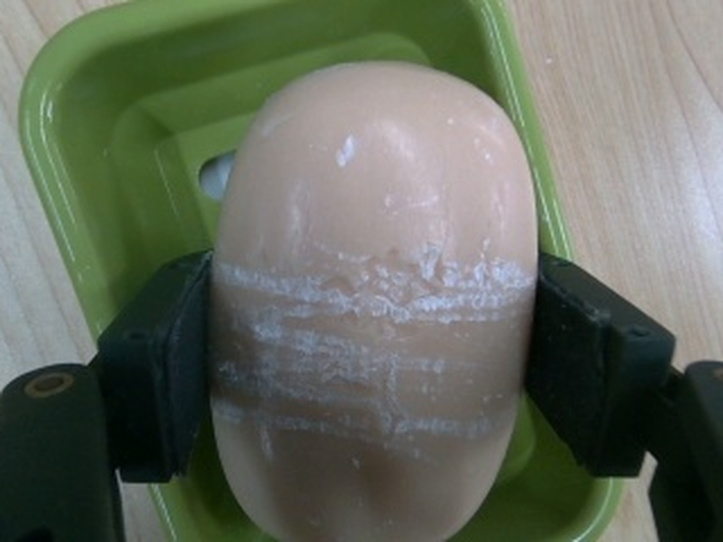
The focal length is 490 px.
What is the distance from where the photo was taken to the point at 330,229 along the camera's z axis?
0.239 ft

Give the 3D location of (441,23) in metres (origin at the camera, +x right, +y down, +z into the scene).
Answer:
(0.018, -0.055, 0.110)

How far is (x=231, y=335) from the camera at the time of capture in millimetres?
81

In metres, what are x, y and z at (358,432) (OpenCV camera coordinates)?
(-0.001, 0.026, 0.079)

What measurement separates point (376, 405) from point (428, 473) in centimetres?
1.5

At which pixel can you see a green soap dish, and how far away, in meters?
(71, 136), 0.084 meters

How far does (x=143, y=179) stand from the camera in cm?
10.4

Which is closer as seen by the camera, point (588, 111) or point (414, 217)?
point (414, 217)

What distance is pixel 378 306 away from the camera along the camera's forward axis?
0.244ft

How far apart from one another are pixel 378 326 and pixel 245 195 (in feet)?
0.096

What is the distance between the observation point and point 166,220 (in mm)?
108

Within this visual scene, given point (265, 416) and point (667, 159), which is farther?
point (667, 159)

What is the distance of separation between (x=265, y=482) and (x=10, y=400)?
0.042 metres

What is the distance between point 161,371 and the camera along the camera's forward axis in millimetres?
66

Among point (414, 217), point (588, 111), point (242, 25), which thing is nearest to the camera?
point (414, 217)

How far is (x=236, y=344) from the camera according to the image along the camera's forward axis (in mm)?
81

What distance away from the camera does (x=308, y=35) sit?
0.108 metres

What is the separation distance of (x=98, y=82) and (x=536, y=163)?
88 millimetres
